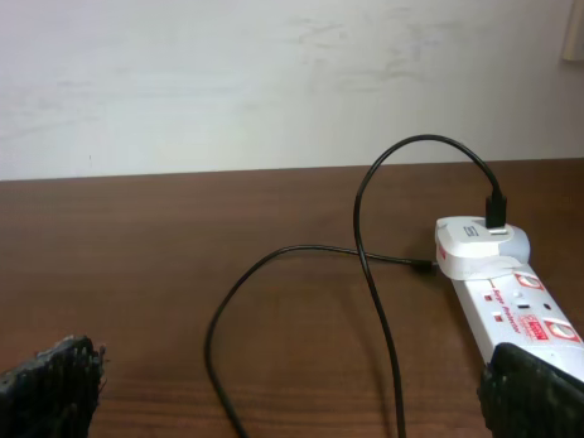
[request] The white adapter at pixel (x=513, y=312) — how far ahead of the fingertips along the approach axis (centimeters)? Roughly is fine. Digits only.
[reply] 17
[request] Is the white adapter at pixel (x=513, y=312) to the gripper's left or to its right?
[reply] right
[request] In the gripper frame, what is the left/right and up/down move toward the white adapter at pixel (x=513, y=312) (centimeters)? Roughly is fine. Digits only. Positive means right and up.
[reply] 16, -12
